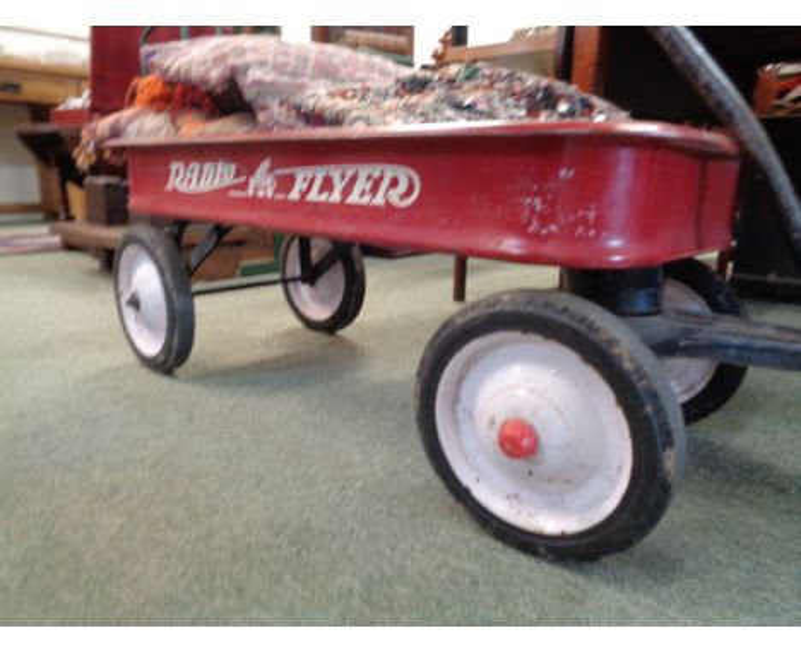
The wagon front wheel at x=550, y=425 has a width of 0.228 m.
The depth of the black rubber tire at x=618, y=375 is 0.817 m.
The true width of the black rubber tire at x=618, y=375 is 0.253 m.
The wagon front wheel at x=550, y=425 is at a depth of 0.886 m.
The distance of the wagon front wheel at x=550, y=425 from the black rubber tire at x=618, y=375 is about 0.099 m.
